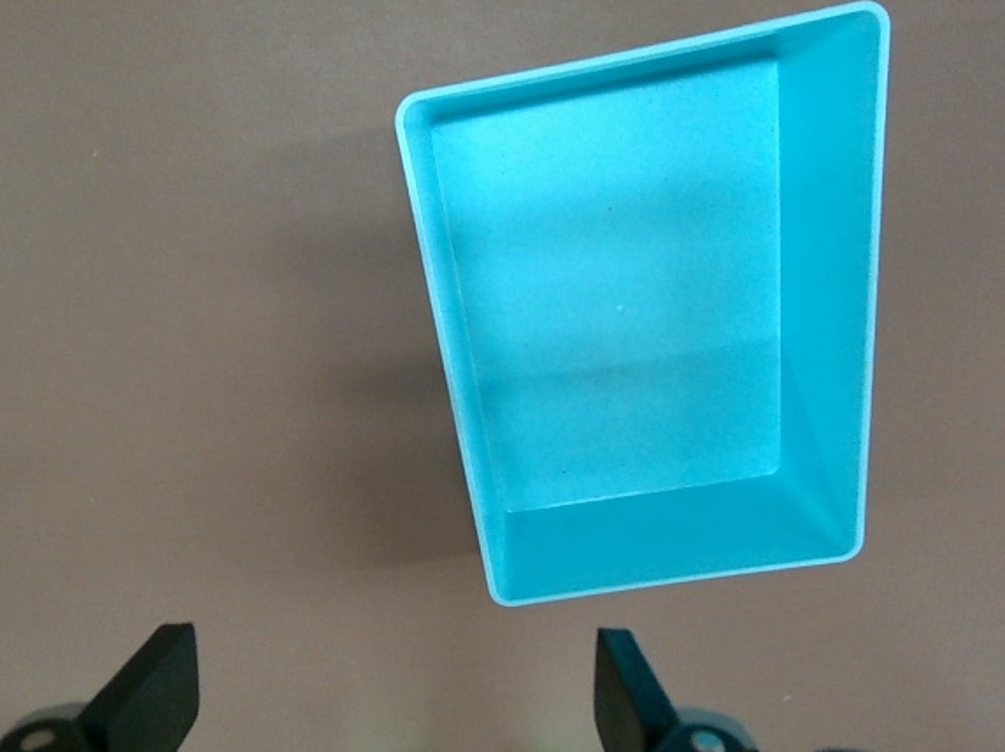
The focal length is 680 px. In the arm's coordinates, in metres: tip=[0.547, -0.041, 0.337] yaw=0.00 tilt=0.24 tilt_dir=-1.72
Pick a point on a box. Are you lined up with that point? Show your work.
Box: pixel (842, 290)
Spot straight below the gripper: (440, 356)
Error right in the image ≈ 0.232 m
Error up in the image ≈ 0.035 m
Image right, in the arm's axes = (cos(yaw), sin(yaw)) = (cos(0.00), sin(0.00)) = (1.000, 0.000)
Image up, in the arm's axes = (-sin(yaw), cos(yaw)) = (0.000, 1.000)
Move = error right * image right + error up * image up = 0.232 * (1.000, 0.000) + 0.035 * (0.000, 1.000) = (0.232, 0.035) m
Goal = tip + move = (0.547, -0.041) + (0.232, 0.035) = (0.779, -0.006) m
Distance to move = sqrt(0.232^2 + 0.035^2) = 0.235 m
Lined up (within 0.02 m)? 0.235 >= 0.02, so no
